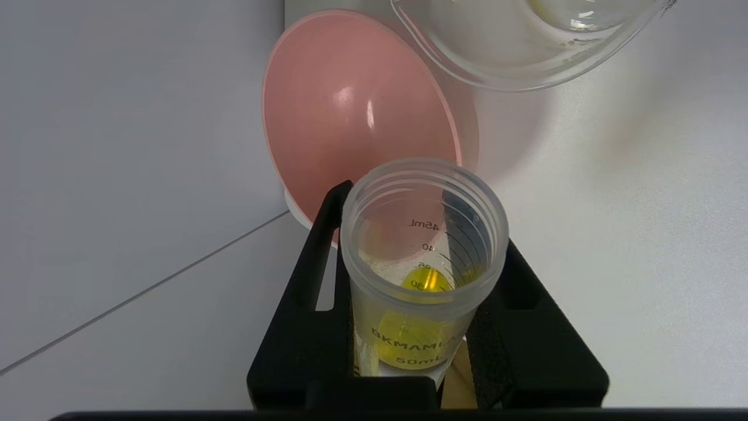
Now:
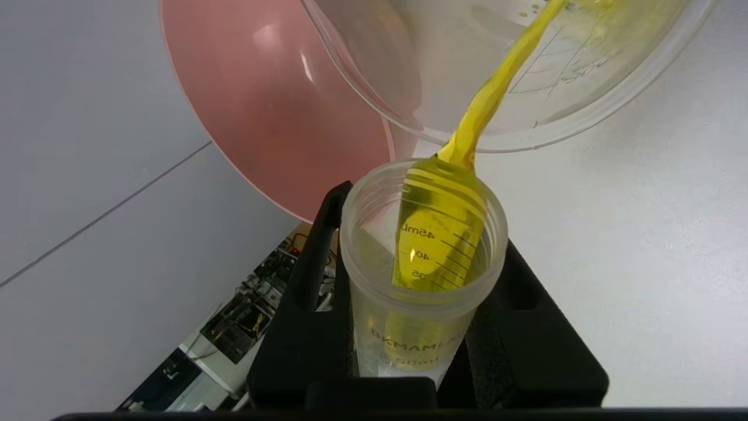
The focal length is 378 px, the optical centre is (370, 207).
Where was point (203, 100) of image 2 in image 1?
[284, 155]
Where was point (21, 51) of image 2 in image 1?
[154, 117]
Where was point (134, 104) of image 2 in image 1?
[220, 173]
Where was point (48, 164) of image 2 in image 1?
[144, 215]
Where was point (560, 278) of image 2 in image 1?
[637, 326]
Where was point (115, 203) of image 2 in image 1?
[185, 265]
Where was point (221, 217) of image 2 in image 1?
[271, 301]
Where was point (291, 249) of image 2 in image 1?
hidden
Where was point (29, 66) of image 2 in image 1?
[155, 129]
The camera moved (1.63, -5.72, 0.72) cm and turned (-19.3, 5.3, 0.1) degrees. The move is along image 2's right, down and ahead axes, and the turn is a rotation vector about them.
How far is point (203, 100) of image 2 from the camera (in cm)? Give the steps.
Same point in image 1: (284, 155)
Lens distortion: small
Without the rotation = (284, 155) rotated by (19.3, -5.3, -0.1) degrees = (233, 10)
Disparity in y = 10 - 100 = -90 px
Pixels from centre = 10 - 207 = -197 px
Depth = (focal length * move down - pixels from centre * move ahead) / disparity = (378 * (-5.72) - (-197) * 0.72) / (-90) = (-2162.16 - (-141.84)) / (-90) = -2020.32 / (-90) = 22.4 cm
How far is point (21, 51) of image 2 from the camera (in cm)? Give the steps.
Same point in image 1: (154, 117)
Lens distortion: small
Without the rotation = (154, 117) rotated by (19.3, -5.3, -0.1) degrees = (63, -47)
Disparity in y = -47 - 51 = -98 px
Pixels from centre = -47 - 207 = -254 px
Depth = (focal length * move down - pixels from centre * move ahead) / disparity = (378 * (-5.72) - (-254) * 0.72) / (-98) = (-2162.16 - (-182.88)) / (-98) = -1979.28 / (-98) = 20.2 cm
